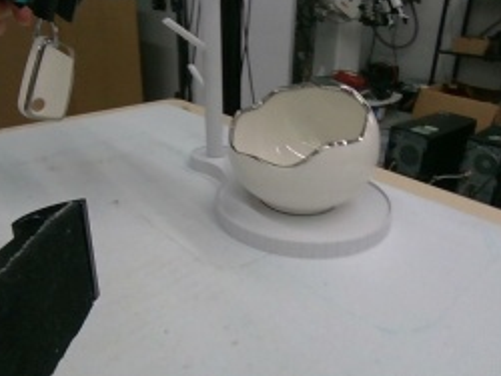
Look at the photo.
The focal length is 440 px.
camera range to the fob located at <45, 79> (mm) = 344
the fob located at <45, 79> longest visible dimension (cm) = 6.7
